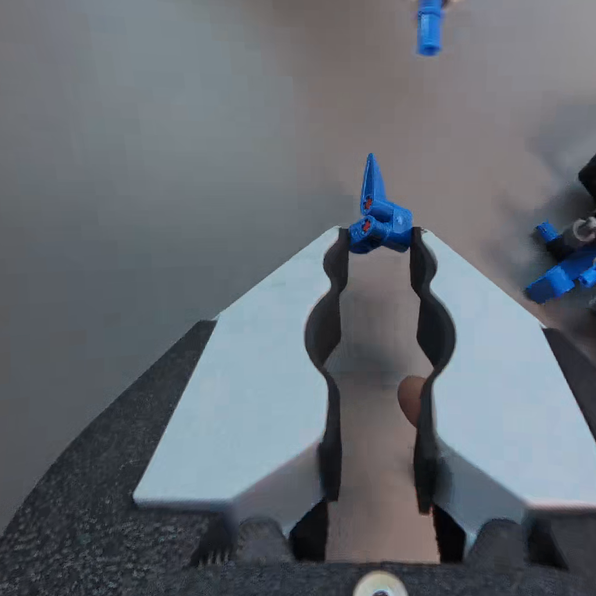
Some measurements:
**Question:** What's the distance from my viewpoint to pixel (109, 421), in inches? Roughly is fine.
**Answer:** 3 in.

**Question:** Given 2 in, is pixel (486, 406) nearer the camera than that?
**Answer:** No.

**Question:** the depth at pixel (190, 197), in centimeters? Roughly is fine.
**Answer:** 19 cm.

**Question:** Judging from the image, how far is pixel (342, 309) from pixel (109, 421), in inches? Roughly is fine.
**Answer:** 4 in.

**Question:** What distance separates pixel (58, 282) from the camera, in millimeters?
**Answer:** 187 mm.

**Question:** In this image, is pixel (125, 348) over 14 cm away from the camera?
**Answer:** Yes.

